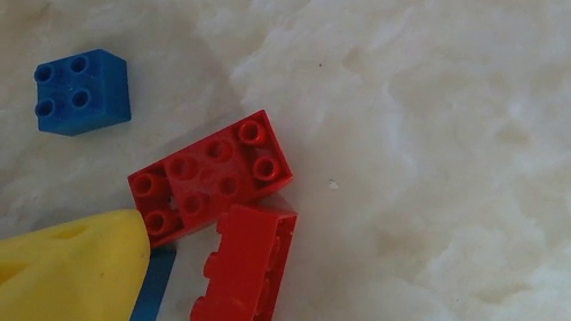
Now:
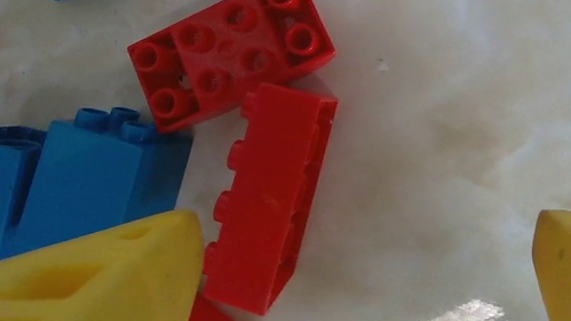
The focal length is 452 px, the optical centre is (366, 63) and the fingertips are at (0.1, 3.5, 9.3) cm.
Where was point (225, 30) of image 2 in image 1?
[207, 161]
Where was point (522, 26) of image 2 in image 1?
[441, 150]
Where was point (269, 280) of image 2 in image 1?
out of view
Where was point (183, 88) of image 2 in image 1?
[171, 209]
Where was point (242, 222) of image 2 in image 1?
out of view
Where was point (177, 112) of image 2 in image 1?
[165, 229]
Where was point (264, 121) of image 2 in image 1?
[234, 236]
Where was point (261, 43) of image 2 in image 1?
[234, 172]
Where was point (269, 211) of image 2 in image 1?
[236, 313]
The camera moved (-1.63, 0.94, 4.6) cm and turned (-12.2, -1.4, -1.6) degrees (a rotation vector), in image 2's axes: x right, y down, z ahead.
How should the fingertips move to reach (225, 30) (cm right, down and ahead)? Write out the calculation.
Same point in image 1: (207, 161)
Lens distortion: small
Corrected for the turn = (207, 161) rotated by (12.2, 1.4, 1.6) degrees = (221, 59)
Parallax in y = 59 − 30 = 29 px
Pixels from centre = 59 − 63 = -4 px
Depth = (focal length × move down − pixels from centre × move ahead) ÷ parallax = (452 × 0.94 − (-4) × 4.6) ÷ 29 = (424.88 − (-18.4)) ÷ 29 = 443.28 ÷ 29 = 15.3 cm
Right of the camera = (x − centre x) × depth ÷ focal length = (225 − 366) × 15.3 ÷ 452 = -4.8 cm
Down from the camera = (y − centre y) × depth ÷ focal length = (30 − 63) × 15.3 ÷ 452 = -1.1 cm
Offset = (right, down, depth) − fingertips = (-4.8, -1.1, 15.3) − (0.1, 3.5, 9.3) = (-4.9, -4.6, 6.0) cm
Between the fingers? no
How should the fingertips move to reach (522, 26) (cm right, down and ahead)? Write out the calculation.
Same point in image 1: (441, 150)
Lens distortion: small
Corrected for the turn = (441, 150) rotated by (12.2, 1.4, 1.6) degrees = (450, 55)
Parallax in x = 450 − 522 = -72 px
Pixels from centre = 450 − 366 = 84 px
Depth = (focal length × move right − pixels from centre × move ahead) ÷ parallax = (452 × (-1.63) − 84 × 4.6) ÷ (-72) = (-736.76 − 386.4) ÷ (-72) = -1123.16 ÷ (-72) = 15.6 cm
Right of the camera = (x − centre x) × depth ÷ focal length = (522 − 366) × 15.6 ÷ 452 = 5.4 cm
Down from the camera = (y − centre y) × depth ÷ focal length = (26 − 63) × 15.6 ÷ 452 = -1.3 cm
Offset = (right, down, depth) − fingertips = (5.4, -1.3, 15.6) − (0.1, 3.5, 9.3) = (5.3, -4.8, 6.3) cm
Between the fingers? no
